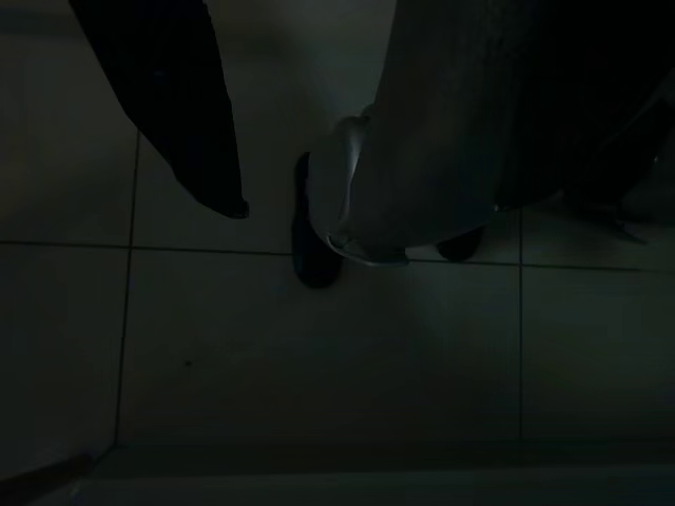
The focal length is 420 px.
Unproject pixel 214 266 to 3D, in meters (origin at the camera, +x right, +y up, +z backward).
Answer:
(-0.168, -0.008, -0.571)

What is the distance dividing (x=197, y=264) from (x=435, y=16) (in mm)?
486

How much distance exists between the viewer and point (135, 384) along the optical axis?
0.550m

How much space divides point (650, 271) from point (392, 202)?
0.643 metres

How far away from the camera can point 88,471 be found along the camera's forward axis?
523 mm

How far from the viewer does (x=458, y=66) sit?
143mm

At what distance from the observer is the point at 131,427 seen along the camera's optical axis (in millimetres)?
546

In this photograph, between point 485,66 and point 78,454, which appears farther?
point 78,454

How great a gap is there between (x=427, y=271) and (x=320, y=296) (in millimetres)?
160

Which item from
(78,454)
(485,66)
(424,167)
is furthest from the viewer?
(78,454)

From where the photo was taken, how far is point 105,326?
550mm

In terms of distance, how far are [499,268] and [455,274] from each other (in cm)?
7.1

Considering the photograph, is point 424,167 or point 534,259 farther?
point 534,259

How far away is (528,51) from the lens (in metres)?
0.116

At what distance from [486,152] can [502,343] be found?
519 mm

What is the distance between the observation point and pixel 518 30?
0.116 meters

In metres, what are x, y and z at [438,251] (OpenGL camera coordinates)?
(0.146, 0.013, -0.608)

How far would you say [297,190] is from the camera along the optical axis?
23.00 inches

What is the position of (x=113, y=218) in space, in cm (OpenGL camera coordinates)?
(-30.2, 5.6, -55.9)

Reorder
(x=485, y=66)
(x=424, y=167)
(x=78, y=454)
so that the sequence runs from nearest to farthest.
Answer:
(x=485, y=66)
(x=424, y=167)
(x=78, y=454)

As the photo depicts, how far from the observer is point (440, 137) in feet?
0.560

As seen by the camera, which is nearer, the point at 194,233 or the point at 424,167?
the point at 424,167

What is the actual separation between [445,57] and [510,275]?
1.748ft
